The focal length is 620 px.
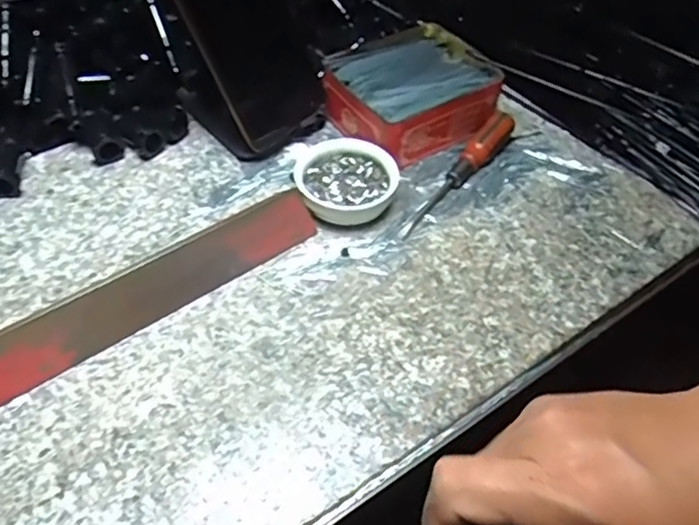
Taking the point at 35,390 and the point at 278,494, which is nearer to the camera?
the point at 278,494

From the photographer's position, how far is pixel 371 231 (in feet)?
1.465

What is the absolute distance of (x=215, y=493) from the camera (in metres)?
0.322

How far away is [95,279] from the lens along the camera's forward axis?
1.347 ft

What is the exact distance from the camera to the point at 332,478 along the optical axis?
32.8 centimetres

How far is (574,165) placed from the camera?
1.647 ft

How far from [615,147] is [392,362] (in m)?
0.281

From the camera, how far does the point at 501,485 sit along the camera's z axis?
0.200m

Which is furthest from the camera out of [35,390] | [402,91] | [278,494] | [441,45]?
[441,45]

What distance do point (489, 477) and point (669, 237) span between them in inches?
12.75

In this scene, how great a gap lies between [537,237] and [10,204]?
0.384 metres

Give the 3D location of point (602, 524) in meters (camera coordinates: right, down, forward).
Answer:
(0.078, 0.080, 0.190)

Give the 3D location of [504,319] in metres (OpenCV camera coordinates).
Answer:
(0.101, 0.037, 0.401)

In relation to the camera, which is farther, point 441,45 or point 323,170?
point 441,45

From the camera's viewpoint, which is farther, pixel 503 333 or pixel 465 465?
pixel 503 333

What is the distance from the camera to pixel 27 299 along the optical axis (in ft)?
1.305

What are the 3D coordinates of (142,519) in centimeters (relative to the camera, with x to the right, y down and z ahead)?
(-10.4, 13.0, 31.3)

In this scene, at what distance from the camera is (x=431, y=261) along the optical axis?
0.430 meters

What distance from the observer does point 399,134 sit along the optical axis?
459 mm

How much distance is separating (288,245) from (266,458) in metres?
0.154

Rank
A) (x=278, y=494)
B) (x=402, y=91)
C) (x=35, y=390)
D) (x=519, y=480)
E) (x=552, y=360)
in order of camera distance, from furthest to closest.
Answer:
(x=402, y=91)
(x=552, y=360)
(x=35, y=390)
(x=278, y=494)
(x=519, y=480)

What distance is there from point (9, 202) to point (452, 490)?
0.396 meters

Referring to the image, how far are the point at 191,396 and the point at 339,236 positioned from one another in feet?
0.501
